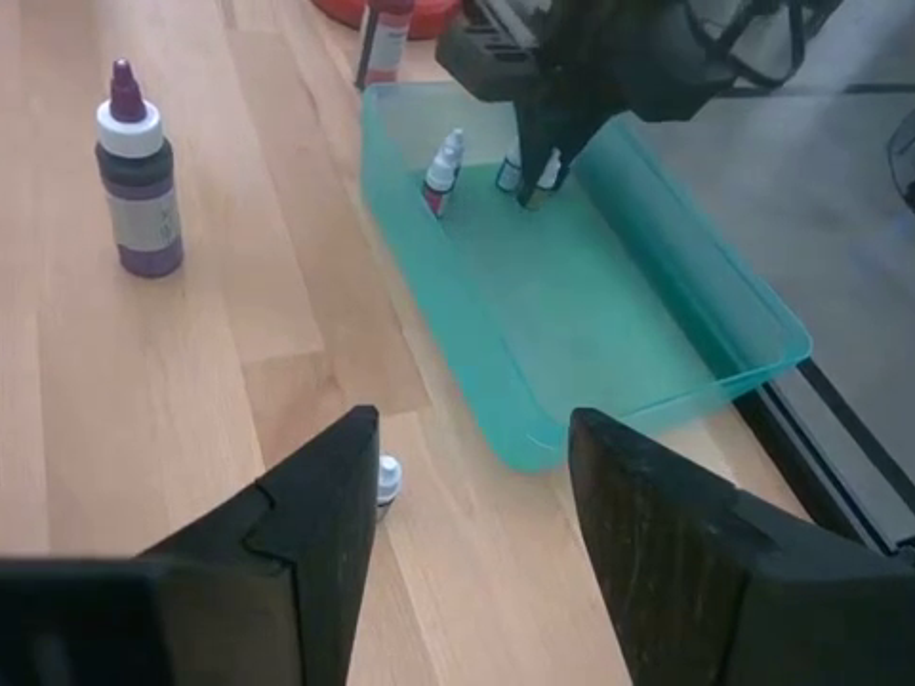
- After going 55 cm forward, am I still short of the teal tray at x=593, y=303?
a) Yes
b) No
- b
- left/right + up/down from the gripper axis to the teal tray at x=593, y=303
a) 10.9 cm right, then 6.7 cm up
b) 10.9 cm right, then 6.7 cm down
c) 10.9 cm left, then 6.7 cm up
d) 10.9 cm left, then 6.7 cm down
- b
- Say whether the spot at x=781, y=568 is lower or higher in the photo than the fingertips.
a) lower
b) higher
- a
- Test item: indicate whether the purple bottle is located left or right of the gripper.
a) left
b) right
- a
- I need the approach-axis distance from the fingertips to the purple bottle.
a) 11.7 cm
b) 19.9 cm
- b
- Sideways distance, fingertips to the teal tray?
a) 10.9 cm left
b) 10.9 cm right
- b
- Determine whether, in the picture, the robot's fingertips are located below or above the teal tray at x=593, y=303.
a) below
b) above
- a
